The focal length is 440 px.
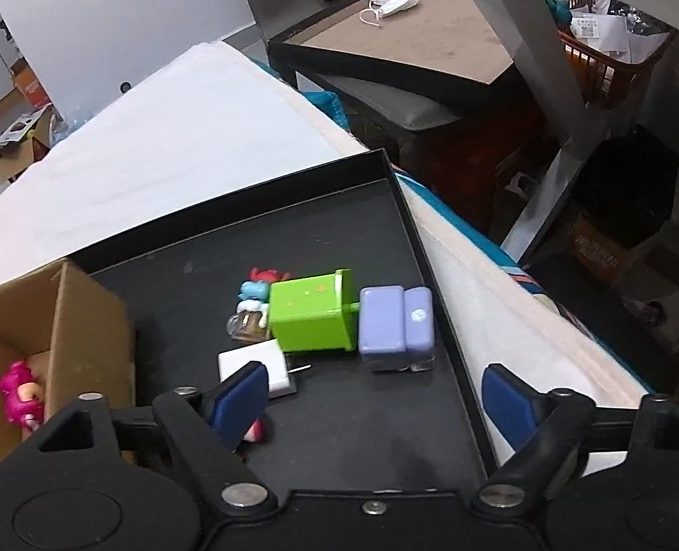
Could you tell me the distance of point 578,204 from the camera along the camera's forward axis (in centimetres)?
59.4

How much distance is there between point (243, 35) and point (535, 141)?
4.335 ft

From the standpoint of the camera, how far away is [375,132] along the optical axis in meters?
0.493

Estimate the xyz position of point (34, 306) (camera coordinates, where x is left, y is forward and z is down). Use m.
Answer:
(0.251, 0.295, 0.026)

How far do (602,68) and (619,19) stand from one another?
4.85 inches

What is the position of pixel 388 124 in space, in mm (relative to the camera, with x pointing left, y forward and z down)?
(-53, 463, -167)

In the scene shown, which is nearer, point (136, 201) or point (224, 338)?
point (224, 338)

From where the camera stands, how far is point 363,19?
2.013 feet

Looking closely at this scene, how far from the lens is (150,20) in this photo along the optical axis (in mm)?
1270

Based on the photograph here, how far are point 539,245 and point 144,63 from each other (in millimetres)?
1469

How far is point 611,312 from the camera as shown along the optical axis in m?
0.519

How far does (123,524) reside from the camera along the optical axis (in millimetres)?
48

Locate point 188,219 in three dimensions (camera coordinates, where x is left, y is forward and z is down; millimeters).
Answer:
(133, 365, -48)

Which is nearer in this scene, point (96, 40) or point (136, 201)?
point (136, 201)

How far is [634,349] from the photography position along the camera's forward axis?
1.569 feet

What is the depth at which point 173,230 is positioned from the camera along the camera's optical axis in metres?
0.371

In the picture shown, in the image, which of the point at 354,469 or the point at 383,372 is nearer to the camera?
the point at 354,469

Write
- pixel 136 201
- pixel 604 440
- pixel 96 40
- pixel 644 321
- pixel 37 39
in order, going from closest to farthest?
pixel 604 440
pixel 136 201
pixel 644 321
pixel 37 39
pixel 96 40

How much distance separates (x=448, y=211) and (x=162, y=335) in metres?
0.258

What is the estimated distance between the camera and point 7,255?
46.2 centimetres

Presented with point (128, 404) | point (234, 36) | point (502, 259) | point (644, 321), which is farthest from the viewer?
point (234, 36)

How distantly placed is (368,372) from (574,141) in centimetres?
43.3

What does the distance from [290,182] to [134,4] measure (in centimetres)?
138.4
